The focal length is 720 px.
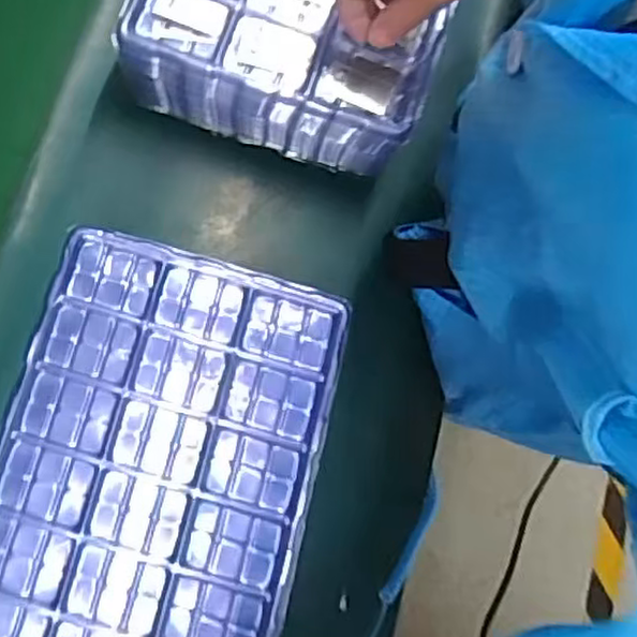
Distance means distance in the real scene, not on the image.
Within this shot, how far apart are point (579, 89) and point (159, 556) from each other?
38.8 cm

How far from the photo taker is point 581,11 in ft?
0.860

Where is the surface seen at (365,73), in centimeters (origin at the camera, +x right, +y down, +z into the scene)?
(3.1, -16.6, 47.6)

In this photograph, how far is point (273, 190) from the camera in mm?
578

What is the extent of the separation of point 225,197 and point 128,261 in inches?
4.40

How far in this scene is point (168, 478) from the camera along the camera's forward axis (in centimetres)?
49.7

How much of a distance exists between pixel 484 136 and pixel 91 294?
28.3cm

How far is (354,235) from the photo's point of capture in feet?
1.928

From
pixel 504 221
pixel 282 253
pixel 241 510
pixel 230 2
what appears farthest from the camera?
pixel 282 253

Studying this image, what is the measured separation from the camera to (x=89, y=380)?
48.9 cm

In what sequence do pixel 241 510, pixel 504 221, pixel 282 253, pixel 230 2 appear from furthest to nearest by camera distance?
1. pixel 282 253
2. pixel 241 510
3. pixel 230 2
4. pixel 504 221

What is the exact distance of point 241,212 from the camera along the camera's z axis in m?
0.575

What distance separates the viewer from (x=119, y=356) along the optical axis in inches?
19.43

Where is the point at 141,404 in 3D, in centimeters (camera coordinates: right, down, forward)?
(-12.3, 5.7, 49.4)

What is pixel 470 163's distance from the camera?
1.249 feet

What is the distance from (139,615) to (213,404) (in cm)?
13.7

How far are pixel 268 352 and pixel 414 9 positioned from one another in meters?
0.247

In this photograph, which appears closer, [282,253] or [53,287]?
[53,287]

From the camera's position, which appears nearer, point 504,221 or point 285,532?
point 504,221

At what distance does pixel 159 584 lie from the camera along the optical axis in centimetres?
49.3

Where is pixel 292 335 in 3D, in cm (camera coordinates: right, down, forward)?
(-2.2, 0.9, 52.0)

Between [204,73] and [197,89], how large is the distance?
0.92 inches

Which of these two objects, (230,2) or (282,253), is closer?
(230,2)
